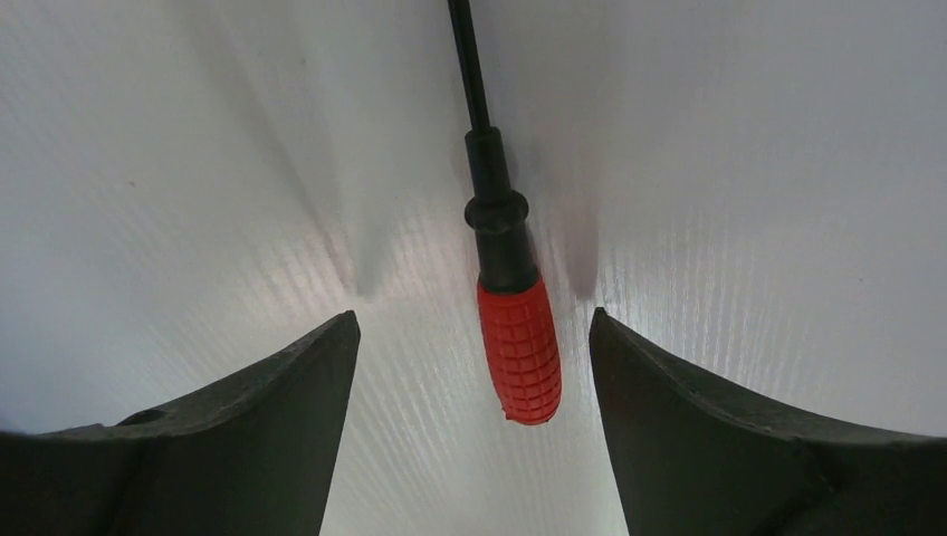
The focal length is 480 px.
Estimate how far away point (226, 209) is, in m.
0.14
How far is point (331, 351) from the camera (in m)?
0.12
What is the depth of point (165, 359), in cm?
17.9
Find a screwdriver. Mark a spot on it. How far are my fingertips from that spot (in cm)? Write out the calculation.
Where the fingertips would meet: pixel (471, 322), depth ≈ 14.9 cm
Screwdriver: pixel (517, 328), depth ≈ 13.6 cm
Forward = object depth - fingertip depth = 13.6 - 14.9 = -1.3 cm
Right of the fingertips ≈ 1.3 cm
Down from the fingertips ≈ 0.0 cm
Straight-line distance = √(forward² + right² + down²) = √((-1.3)² + 1.3² + 0.0²) = 1.8 cm
